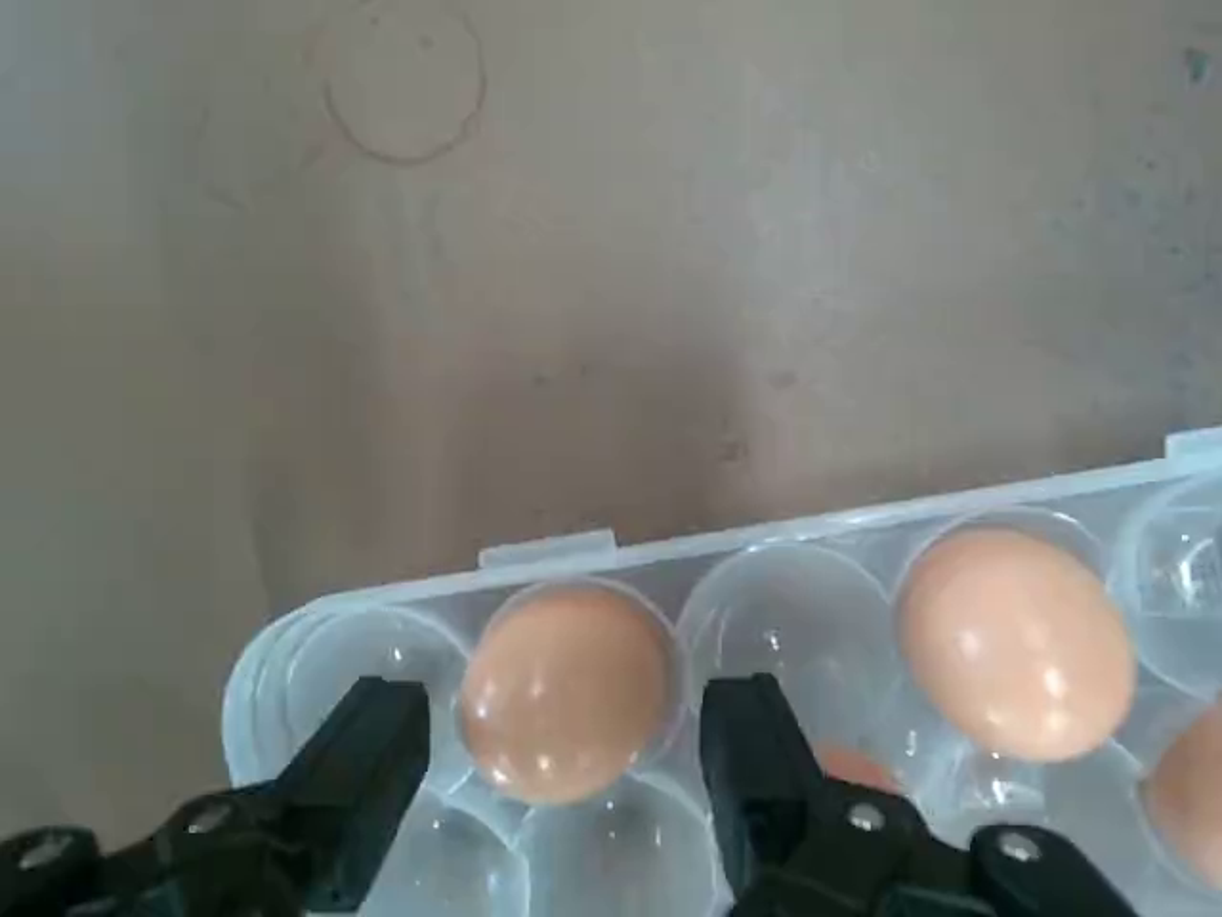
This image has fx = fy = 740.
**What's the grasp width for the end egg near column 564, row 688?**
Approximately 4.3 cm.

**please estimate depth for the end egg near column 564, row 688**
Approximately 14.4 cm.

